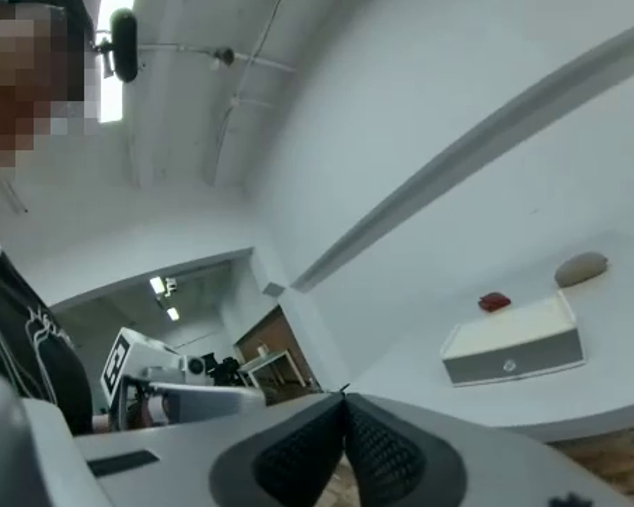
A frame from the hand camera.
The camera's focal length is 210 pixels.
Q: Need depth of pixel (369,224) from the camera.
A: 1543 millimetres
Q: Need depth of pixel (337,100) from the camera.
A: 1397 millimetres
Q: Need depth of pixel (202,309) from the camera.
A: 5359 millimetres
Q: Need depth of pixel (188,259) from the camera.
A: 2074 millimetres
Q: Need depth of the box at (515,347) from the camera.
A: 221 millimetres
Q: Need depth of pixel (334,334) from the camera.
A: 2135 millimetres
